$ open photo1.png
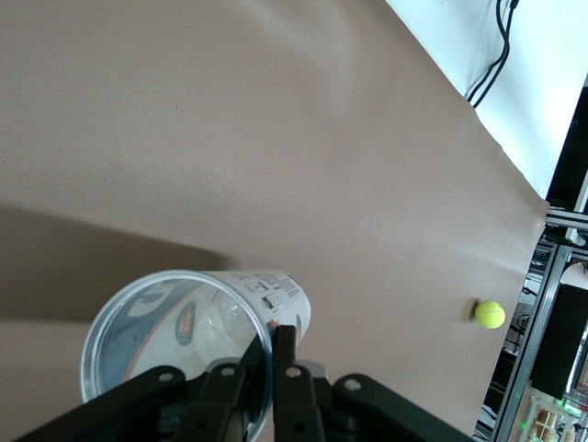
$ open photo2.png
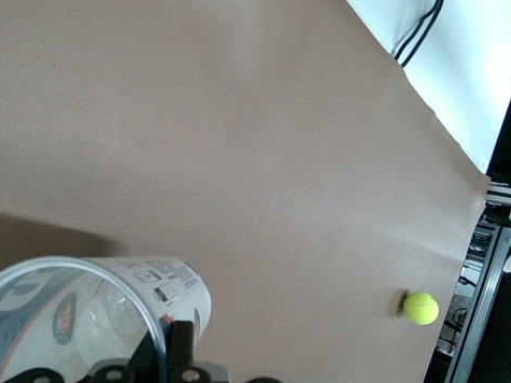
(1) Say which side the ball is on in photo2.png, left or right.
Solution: Right
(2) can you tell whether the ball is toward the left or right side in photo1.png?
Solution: Right
